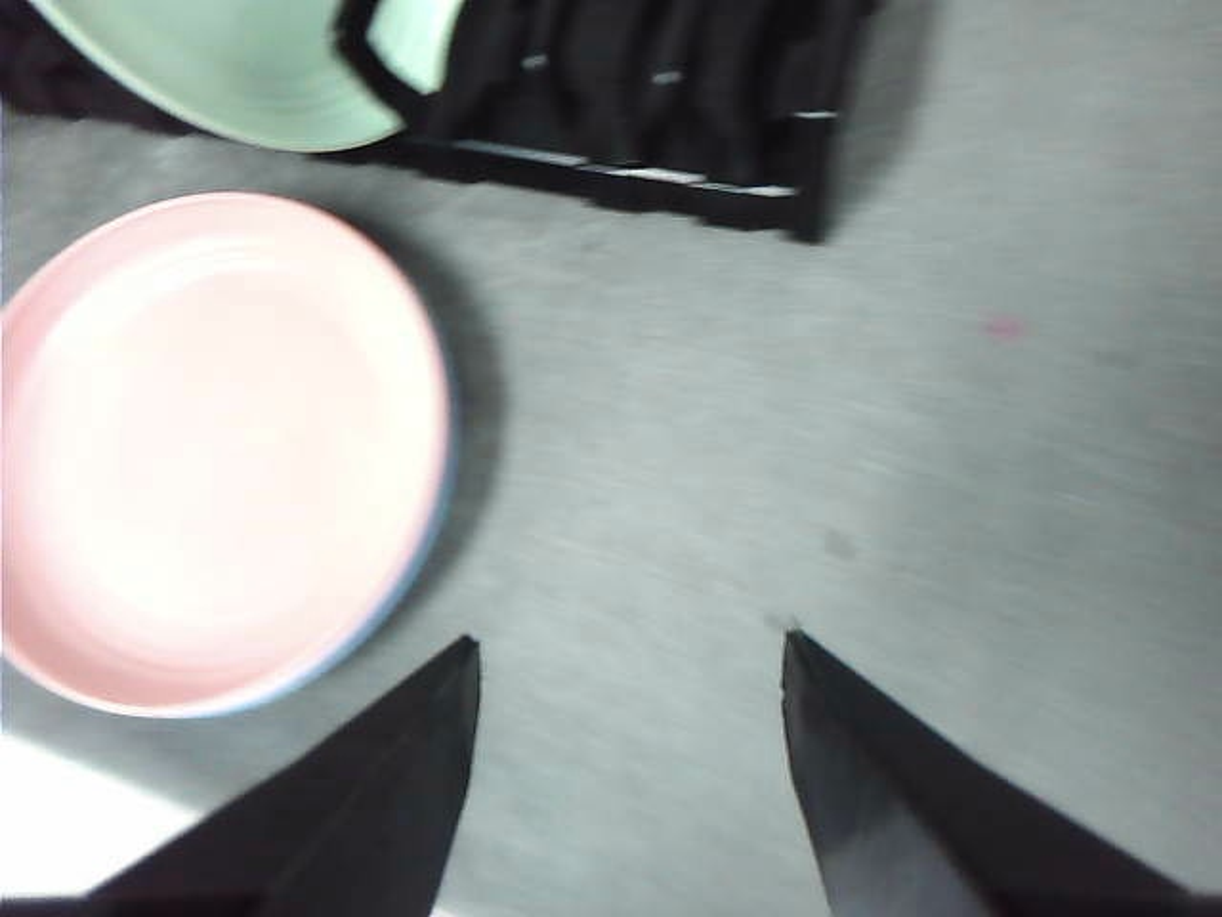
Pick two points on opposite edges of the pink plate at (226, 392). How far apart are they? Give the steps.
True size ≈ 19.9 cm
Edges: (227, 193), (227, 709)
Size in pixels = 709 - 193 = 516 px
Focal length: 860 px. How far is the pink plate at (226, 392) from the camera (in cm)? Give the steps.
Distance from the camera = focal length × true size / size in pixels = 860 × 19.9 / 516 = 33.2 cm
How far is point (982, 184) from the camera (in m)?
0.326
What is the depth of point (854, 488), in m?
0.306
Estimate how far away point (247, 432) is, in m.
0.346
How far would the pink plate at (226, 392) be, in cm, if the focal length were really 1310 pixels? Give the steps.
Distance from the camera = focal length × true size / size in pixels = 1310 × 19.9 / 516 = 50.5 cm
